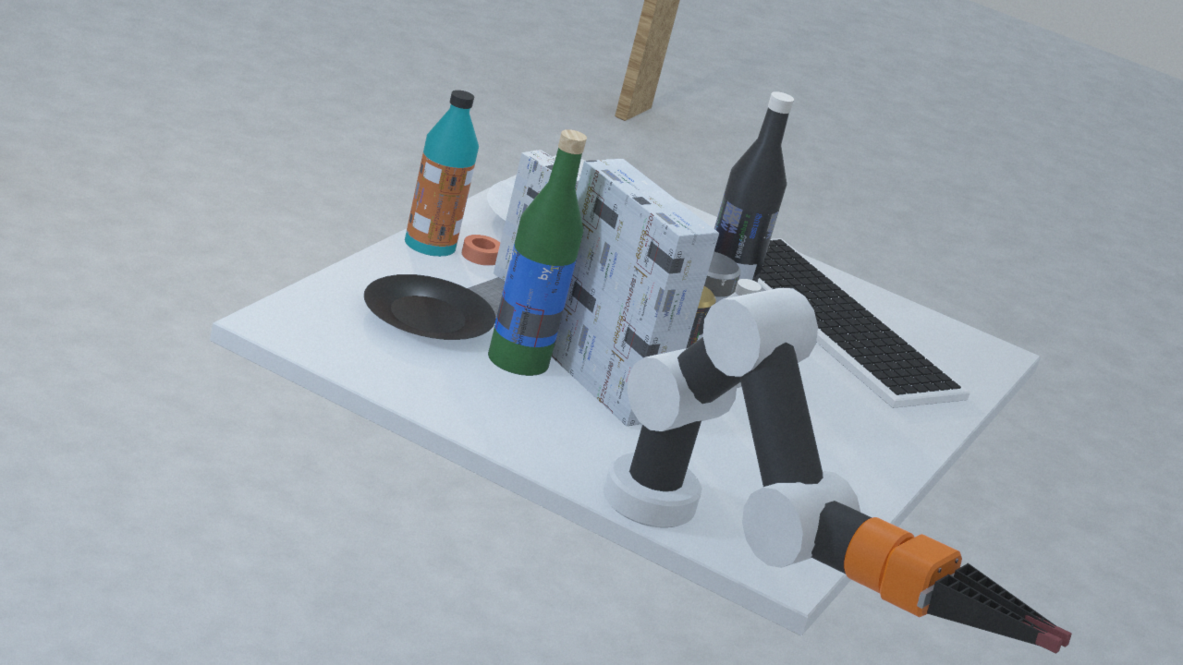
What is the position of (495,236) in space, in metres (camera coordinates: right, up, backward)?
(-0.130, 0.130, -2.807)

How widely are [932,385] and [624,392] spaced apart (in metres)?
0.479

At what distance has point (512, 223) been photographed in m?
2.655

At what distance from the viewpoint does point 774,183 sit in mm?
2678

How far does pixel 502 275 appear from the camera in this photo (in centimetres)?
268.6

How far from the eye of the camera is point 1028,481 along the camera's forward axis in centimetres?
402.2

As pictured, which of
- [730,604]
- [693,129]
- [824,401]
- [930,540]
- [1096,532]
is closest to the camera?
[930,540]

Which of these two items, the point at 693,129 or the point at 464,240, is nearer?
the point at 464,240

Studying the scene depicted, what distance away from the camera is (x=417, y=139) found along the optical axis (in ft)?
15.808

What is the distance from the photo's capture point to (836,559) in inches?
78.60

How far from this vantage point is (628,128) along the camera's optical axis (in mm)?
5199

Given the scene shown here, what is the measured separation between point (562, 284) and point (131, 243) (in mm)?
1818

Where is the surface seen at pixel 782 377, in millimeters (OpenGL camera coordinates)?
(192, -45, -2071)

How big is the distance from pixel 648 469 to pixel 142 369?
162.4 centimetres

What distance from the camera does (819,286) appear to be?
286.9 centimetres

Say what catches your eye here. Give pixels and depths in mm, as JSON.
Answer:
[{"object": "box", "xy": [629, 280], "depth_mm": 2388}]

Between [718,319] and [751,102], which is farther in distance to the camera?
[751,102]

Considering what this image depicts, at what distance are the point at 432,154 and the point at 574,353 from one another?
0.352 m
